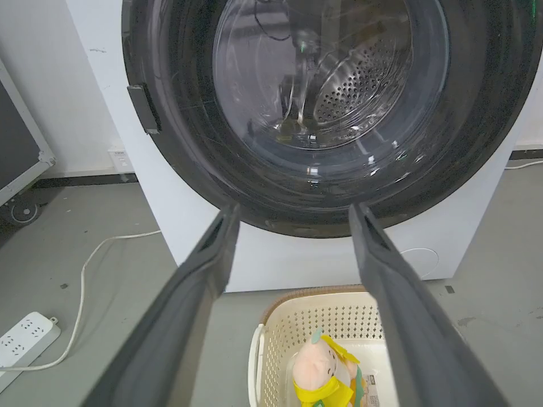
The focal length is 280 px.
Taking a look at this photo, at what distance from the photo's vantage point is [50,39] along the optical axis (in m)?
0.835

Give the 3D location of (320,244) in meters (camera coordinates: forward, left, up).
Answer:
(0.530, -0.094, -0.080)

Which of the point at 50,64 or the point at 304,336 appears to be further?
the point at 50,64

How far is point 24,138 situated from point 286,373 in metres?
1.073

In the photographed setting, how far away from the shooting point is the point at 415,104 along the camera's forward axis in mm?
382

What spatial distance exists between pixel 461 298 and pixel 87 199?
125.4 centimetres

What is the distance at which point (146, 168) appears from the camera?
443 millimetres

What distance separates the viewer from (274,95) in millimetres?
398

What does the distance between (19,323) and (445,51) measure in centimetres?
98.3

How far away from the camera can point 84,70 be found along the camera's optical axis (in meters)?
0.887

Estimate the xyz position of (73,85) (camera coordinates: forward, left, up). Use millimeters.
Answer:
(919, 633, 380)

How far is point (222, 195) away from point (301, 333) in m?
0.300

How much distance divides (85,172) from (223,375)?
97.7 centimetres

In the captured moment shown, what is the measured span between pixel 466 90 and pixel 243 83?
289mm

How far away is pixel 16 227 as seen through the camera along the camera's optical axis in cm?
101.9

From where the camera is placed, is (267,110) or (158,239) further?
(158,239)

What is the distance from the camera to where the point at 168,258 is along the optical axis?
79.5 centimetres

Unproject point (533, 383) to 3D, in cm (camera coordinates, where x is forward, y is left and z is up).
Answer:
(43.3, -47.2, -33.0)

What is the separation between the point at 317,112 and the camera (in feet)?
1.365

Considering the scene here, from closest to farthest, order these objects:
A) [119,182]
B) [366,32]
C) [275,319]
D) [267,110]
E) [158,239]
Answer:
1. [366,32]
2. [267,110]
3. [275,319]
4. [158,239]
5. [119,182]

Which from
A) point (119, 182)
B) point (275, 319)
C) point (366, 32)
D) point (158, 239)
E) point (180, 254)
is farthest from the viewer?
point (119, 182)

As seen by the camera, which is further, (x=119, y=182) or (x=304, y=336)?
(x=119, y=182)

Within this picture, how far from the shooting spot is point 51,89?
36.66 inches
